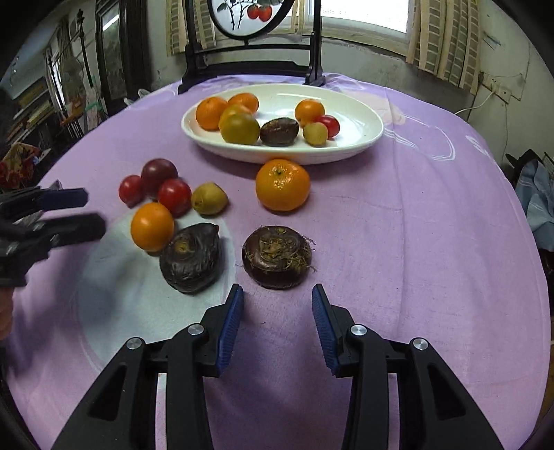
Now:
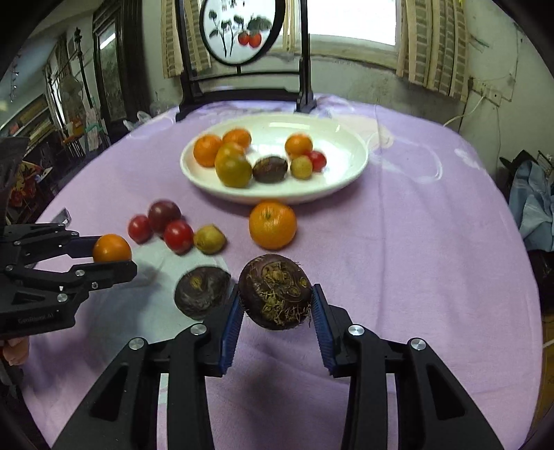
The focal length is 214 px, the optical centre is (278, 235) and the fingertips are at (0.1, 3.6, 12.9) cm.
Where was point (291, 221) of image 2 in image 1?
[304, 181]
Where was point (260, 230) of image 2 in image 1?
[269, 188]
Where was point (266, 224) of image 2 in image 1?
[276, 182]
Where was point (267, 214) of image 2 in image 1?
[278, 170]
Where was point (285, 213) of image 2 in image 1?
[297, 171]
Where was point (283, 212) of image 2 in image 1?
[295, 170]
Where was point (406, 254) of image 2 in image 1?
[426, 227]
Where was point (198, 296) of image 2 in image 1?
[189, 261]
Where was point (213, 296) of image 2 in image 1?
[207, 259]
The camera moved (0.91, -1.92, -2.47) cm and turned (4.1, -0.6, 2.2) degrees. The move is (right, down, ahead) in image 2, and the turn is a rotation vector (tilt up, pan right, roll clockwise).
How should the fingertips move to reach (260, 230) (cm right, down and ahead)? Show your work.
Match in image 1: (269, 188)
Lens distortion: small
Without the rotation = (269, 188) rotated by (-4.1, 0.6, -2.2) degrees = (270, 204)
Disparity in y = 204 − 230 = -26 px
Pixels from centre = 204 − 235 = -31 px
Depth = (focal length × move down − pixels from centre × move ahead) / disparity = (214 × (-1.92) − (-31) × (-2.47)) / (-26) = (-410.88 − 76.57) / (-26) = -487.45 / (-26) = 18.7 cm
Right of the camera = (x − centre x) × depth / focal length = (260 − 278) × 18.7 / 214 = -1.6 cm
Down from the camera = (y − centre y) × depth / focal length = (230 − 235) × 18.7 / 214 = -0.4 cm
From the fingertips = (right, down, depth) − fingertips = (-1.6, -0.4, 18.7) − (0.1, 3.6, 12.9) = (-1.7, -4.0, 5.8) cm
If I closed now, would that point be between the fingertips? no
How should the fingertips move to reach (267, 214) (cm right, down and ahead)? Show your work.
Match in image 1: (278, 170)
Lens distortion: small
Without the rotation = (278, 170) rotated by (-4.1, 0.6, -2.2) degrees = (278, 186)
Disparity in y = 186 − 214 = -28 px
Pixels from centre = 186 − 235 = -49 px
Depth = (focal length × move down − pixels from centre × move ahead) / disparity = (214 × (-1.92) − (-49) × (-2.47)) / (-28) = (-410.88 − 121.03) / (-28) = -531.91 / (-28) = 19.0 cm
Right of the camera = (x − centre x) × depth / focal length = (267 − 278) × 19.0 / 214 = -1.0 cm
Down from the camera = (y − centre y) × depth / focal length = (214 − 235) × 19.0 / 214 = -1.9 cm
From the fingertips = (right, down, depth) − fingertips = (-1.0, -1.9, 19.0) − (0.1, 3.6, 12.9) = (-1.1, -5.5, 6.1) cm
If I closed now, would that point be between the fingertips? no
